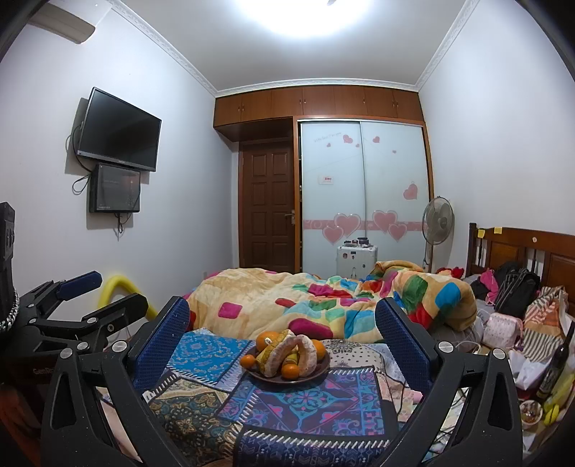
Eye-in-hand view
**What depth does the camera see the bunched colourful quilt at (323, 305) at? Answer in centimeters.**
Approximately 90.9 centimeters

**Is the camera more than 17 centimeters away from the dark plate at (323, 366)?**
Yes

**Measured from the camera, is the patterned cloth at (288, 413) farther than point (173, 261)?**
No

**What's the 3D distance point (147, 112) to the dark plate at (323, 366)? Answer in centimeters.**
Approximately 193.7 centimeters

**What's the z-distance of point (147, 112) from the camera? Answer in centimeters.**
Approximately 131.3 centimeters

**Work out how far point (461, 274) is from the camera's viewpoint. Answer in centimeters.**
Approximately 111.2 centimeters

